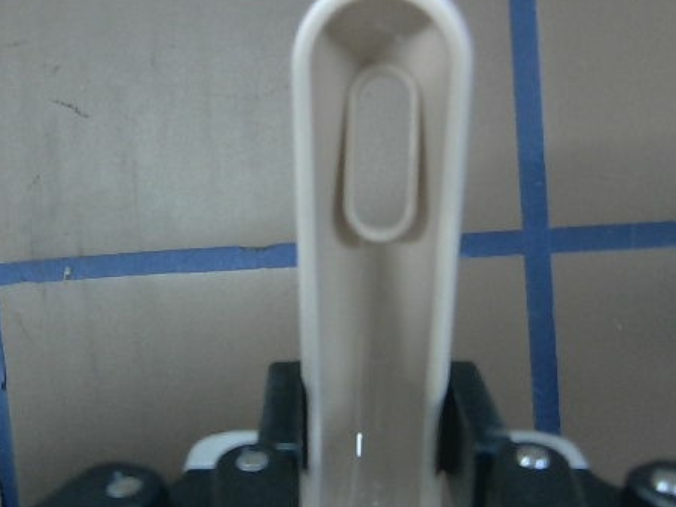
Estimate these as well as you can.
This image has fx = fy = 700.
Given the surface at 61,110 and the surface at 335,128, return the one farther from the camera.
Answer: The surface at 61,110.
Which object, the surface at 477,427 or the surface at 69,401, has more distance to the camera?
Answer: The surface at 69,401.
How far off is the surface at 3,416 from whoever took this picture (centimetres)?
Answer: Roughly 31.2 cm.
